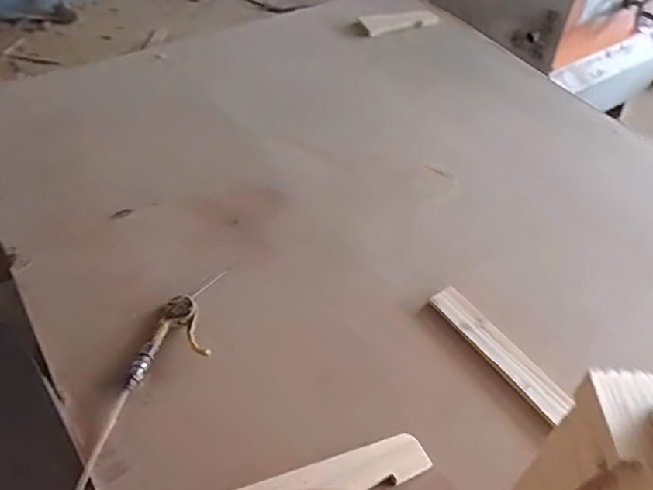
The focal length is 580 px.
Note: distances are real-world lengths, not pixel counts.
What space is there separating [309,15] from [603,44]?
3.982 feet

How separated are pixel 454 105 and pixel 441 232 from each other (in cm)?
48.0

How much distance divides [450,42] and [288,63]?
454 millimetres

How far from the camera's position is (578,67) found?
208.6 centimetres

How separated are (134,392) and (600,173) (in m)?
1.021

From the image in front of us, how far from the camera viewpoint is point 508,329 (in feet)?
3.192

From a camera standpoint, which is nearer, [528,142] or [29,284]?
[29,284]

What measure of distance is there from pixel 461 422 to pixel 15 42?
204.6cm

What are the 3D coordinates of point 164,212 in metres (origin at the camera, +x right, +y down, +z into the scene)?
(-0.286, -0.057, 1.021)

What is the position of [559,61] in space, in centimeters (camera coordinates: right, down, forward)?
(82.7, -65.1, 205.1)

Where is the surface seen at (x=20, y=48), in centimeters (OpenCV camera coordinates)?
(-111.8, -71.8, 211.8)

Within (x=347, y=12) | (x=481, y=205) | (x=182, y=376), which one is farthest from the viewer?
(x=347, y=12)

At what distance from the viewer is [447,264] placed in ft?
3.416

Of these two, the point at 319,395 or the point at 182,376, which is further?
the point at 319,395

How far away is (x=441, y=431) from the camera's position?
0.898 metres

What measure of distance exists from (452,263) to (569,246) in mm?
228

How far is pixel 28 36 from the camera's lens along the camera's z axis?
220.0cm

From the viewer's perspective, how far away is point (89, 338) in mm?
854

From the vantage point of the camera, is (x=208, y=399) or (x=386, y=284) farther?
(x=386, y=284)

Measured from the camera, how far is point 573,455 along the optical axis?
39.6cm

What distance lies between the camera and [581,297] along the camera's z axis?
100.8cm

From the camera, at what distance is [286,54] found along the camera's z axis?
1.453 meters

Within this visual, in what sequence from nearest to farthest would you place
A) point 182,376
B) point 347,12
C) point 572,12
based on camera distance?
point 182,376
point 347,12
point 572,12
